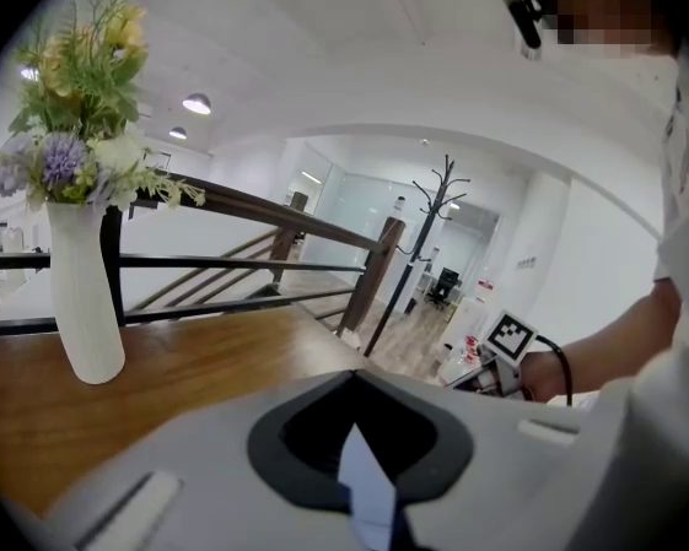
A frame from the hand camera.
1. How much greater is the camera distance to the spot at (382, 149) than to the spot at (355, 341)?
5.6 feet
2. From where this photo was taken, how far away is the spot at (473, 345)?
5.0 feet
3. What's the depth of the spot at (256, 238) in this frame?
7.1 feet
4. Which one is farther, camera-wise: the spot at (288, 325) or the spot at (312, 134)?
the spot at (312, 134)
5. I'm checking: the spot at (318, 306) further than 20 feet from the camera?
no
